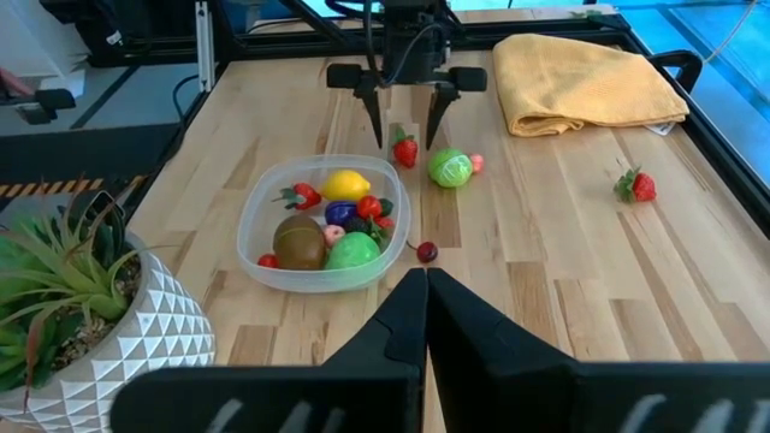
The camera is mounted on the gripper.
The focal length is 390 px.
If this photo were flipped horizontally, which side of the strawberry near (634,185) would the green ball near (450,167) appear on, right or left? Right.
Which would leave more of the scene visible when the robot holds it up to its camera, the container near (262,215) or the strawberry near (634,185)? The strawberry.
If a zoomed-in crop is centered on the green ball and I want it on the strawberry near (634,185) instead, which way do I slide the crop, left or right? Right.
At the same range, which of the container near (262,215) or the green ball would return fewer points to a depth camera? The green ball.
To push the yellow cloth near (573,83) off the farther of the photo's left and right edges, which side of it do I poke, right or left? Right.
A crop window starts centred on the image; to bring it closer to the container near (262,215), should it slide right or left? Left.
